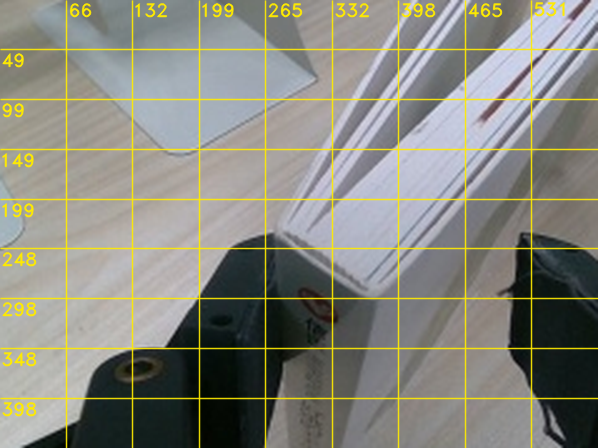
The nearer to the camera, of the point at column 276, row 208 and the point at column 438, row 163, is the point at column 438, row 163.
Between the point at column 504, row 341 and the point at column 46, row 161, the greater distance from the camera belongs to the point at column 46, row 161.
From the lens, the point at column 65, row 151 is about 10 inches away.
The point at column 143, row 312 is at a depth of 8 inches.
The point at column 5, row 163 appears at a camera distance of 10 inches.
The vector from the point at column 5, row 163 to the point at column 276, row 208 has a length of 5 inches.
